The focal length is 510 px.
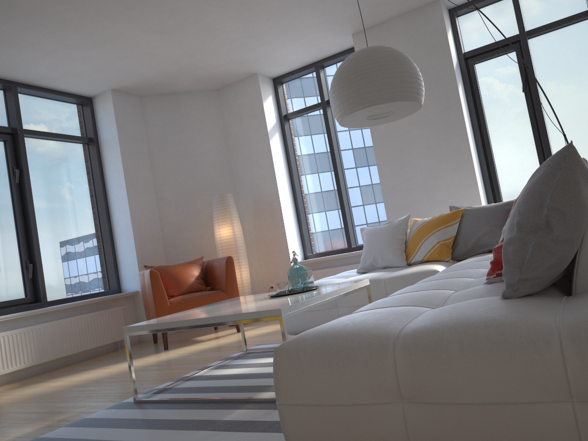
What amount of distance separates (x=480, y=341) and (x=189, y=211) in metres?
5.45

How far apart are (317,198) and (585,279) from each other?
16.3 ft

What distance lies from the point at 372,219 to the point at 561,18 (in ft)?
9.34

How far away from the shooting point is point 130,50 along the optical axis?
5141mm

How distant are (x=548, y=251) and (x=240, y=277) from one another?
4.70 metres

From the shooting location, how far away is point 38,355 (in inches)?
186

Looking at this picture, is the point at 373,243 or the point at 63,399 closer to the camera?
the point at 63,399

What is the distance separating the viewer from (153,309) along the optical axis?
492cm

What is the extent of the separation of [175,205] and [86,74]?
1.81 m

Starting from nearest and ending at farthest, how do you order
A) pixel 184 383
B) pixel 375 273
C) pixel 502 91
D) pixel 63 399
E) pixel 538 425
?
pixel 538 425, pixel 184 383, pixel 63 399, pixel 375 273, pixel 502 91

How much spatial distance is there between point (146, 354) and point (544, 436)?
4.26 m

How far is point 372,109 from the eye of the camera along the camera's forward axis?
3.09 meters

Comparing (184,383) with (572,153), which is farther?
(184,383)

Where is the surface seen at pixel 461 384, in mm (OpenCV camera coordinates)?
(426, 415, 1291)

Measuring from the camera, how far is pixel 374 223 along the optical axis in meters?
6.13

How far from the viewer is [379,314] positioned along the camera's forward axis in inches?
65.3

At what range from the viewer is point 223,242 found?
19.6 ft

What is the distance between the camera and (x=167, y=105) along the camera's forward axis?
650 cm

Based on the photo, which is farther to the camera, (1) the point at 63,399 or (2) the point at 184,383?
(1) the point at 63,399

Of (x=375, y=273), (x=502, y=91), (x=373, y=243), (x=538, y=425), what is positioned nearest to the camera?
(x=538, y=425)

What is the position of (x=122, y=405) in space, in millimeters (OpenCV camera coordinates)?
(-977, 1049, 2894)

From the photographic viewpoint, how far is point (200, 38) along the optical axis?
5.13 metres

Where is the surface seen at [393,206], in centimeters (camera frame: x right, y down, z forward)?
(108, -15, 552)
